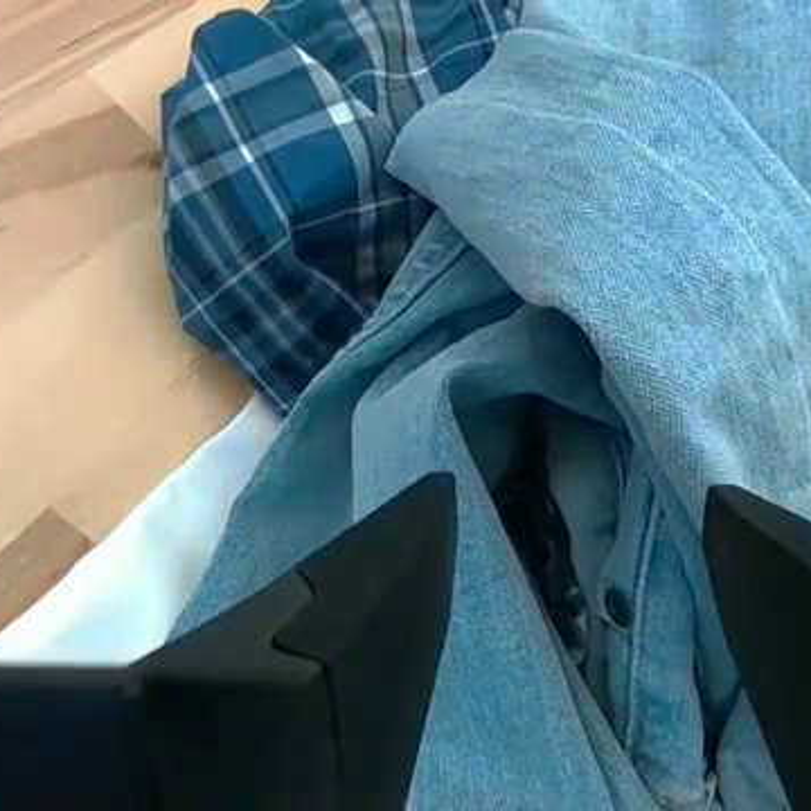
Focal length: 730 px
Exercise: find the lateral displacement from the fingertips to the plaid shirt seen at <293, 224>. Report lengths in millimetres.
69 mm left.
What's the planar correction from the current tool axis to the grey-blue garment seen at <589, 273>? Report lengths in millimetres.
4 mm right / 31 mm up.
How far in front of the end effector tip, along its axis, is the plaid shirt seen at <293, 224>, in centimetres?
10.5 cm.
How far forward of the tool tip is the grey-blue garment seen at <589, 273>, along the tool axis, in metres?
0.043 m.
